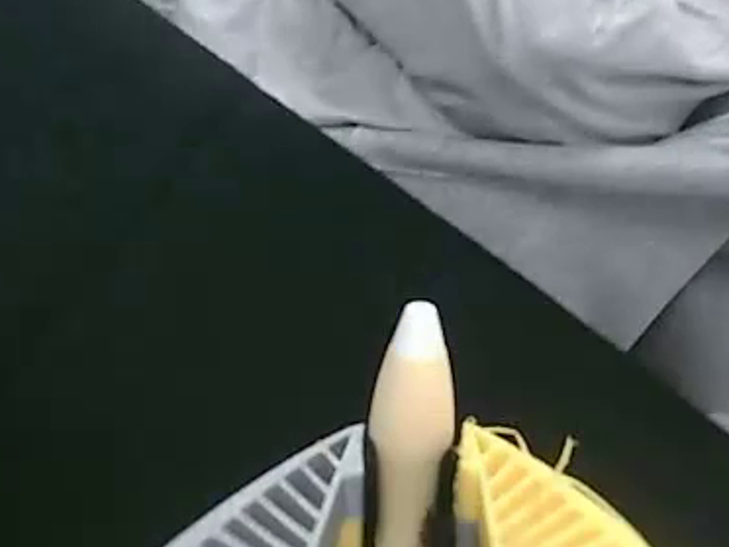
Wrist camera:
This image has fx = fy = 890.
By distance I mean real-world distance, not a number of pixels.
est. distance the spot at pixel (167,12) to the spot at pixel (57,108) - 18.7 cm
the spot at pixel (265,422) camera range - 42.5 cm
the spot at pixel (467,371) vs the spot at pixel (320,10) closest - the spot at pixel (467,371)
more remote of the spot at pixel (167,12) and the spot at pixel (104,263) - the spot at pixel (167,12)
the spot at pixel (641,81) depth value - 49.7 cm
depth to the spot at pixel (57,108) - 44.1 cm
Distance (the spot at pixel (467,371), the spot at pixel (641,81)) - 19.4 cm
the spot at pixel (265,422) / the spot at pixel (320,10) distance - 30.9 cm
